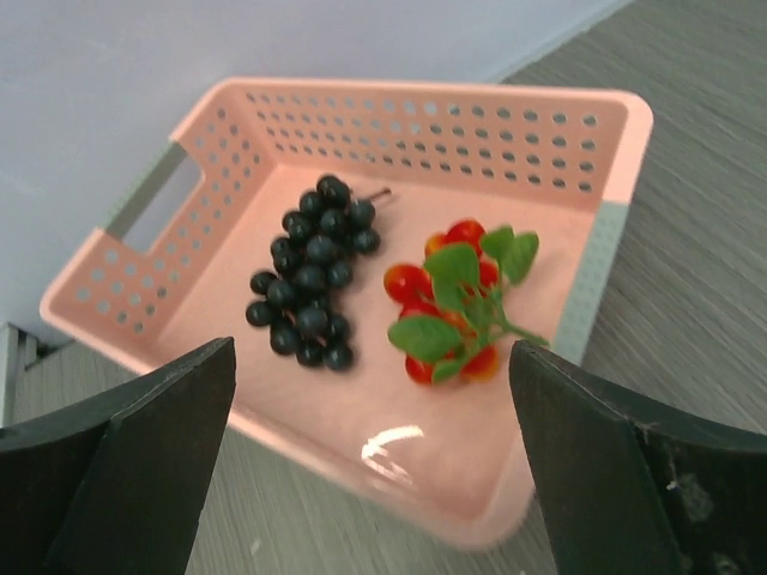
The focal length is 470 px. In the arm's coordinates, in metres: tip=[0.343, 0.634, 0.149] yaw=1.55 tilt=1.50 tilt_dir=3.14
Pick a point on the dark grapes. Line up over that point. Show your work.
Dark grapes: pixel (308, 288)
Where the gripper would land: (440, 455)
Gap right in the picture: about -0.064 m
Gap up in the picture: about 0.093 m
Picture right, in the arm's axes = (cos(yaw), sin(yaw)) = (cos(1.55), sin(1.55)) = (0.021, 1.000)
Picture up, in the arm's axes = (-sin(yaw), cos(yaw)) = (-1.000, 0.021)
Move = gap right * picture right + gap up * picture up = -0.064 * (0.021, 1.000) + 0.093 * (-1.000, 0.021) = (-0.094, -0.062) m
Goal = tip + move = (0.343, 0.634) + (-0.094, -0.062) = (0.249, 0.572) m
Distance to move = sqrt((-0.094)^2 + (-0.062)^2) = 0.113 m
Lined up before the move (within 0.02 m)? 0.113 >= 0.02, so no
